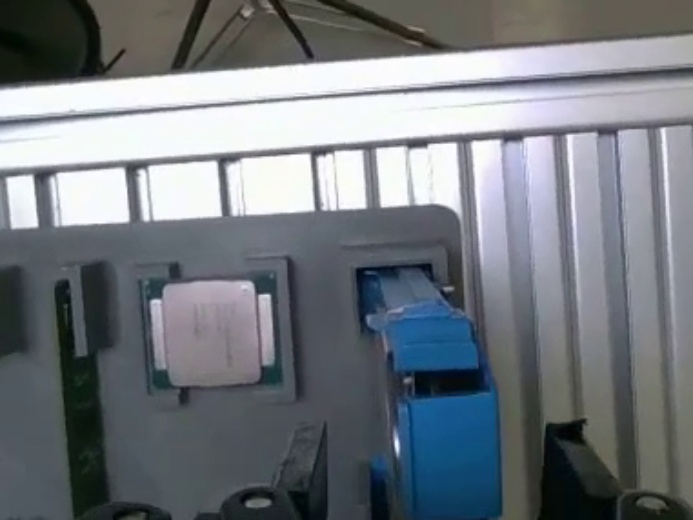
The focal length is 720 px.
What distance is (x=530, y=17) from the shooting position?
3.567 feet

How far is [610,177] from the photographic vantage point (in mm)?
306

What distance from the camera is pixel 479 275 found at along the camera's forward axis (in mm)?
306

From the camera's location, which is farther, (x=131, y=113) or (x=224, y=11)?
(x=224, y=11)

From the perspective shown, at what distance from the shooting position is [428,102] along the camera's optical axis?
304 mm

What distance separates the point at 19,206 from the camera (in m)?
0.312

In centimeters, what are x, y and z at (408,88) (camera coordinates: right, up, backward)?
(2.6, 7.3, -30.4)

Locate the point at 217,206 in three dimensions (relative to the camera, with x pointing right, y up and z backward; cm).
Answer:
(-5.5, 2.3, -30.8)

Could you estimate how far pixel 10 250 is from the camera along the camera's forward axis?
0.307m

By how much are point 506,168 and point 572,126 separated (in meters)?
0.033

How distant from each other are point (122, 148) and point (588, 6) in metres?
0.972

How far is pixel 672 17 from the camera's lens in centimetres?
108.2

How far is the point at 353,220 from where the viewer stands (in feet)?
0.989

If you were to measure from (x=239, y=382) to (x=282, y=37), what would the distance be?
2.826 feet

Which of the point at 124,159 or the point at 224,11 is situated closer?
the point at 124,159

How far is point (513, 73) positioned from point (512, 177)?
4.4 centimetres

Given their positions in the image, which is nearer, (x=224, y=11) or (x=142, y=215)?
(x=142, y=215)

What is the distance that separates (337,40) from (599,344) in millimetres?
862

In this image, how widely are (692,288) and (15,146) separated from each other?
0.296 m

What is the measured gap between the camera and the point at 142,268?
0.299 meters

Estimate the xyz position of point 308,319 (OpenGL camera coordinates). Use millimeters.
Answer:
(-15, -24, -299)
